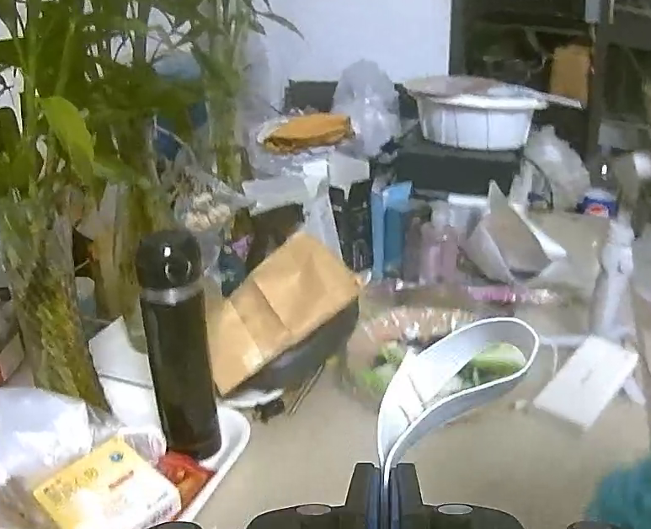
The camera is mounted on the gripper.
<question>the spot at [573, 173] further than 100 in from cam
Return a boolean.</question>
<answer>False</answer>
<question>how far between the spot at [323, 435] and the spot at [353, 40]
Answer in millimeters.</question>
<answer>1247 mm.</answer>
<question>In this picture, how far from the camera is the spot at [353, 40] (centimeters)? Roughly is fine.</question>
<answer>163 cm.</answer>
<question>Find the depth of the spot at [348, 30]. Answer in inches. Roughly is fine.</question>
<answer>64 in.</answer>
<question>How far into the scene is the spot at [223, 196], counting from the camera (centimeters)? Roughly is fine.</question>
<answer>97 cm.</answer>
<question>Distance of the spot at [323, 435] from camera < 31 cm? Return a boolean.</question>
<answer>False</answer>
